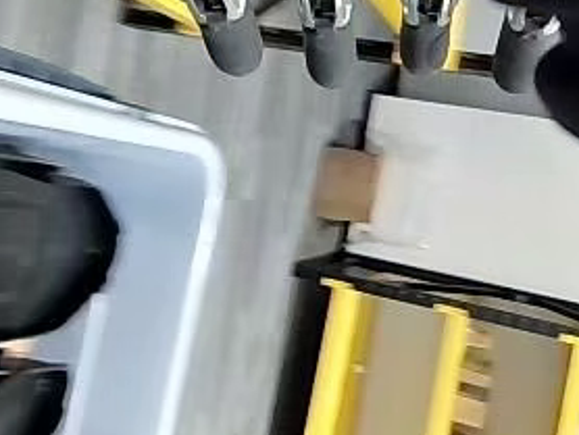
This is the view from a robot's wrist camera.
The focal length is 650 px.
How far is point (567, 7) from me, looking through this camera in centimeters? Answer in JSON.
Answer: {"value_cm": 6.1}
So how far is point (571, 125) from point (567, 7) in centimeters? Answer in JSON.
Answer: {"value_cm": 1.4}
Quick one: depth of point (571, 125) in centimeters? Answer in JSON.
Answer: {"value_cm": 7.0}
distance camera point (561, 19)
Give it in centimeters. Answer in JSON.
Answer: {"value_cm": 6.4}
What's the depth to point (23, 400) in centimeters? Answer in JSON.
Answer: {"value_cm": 47.4}
Distance of point (107, 217) relative to point (23, 400) in centimeters? Answer in JSON.
Answer: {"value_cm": 14.2}
How far off is point (107, 217) from whoever took this picture in centimeters? Answer in JSON.
Answer: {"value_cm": 52.8}
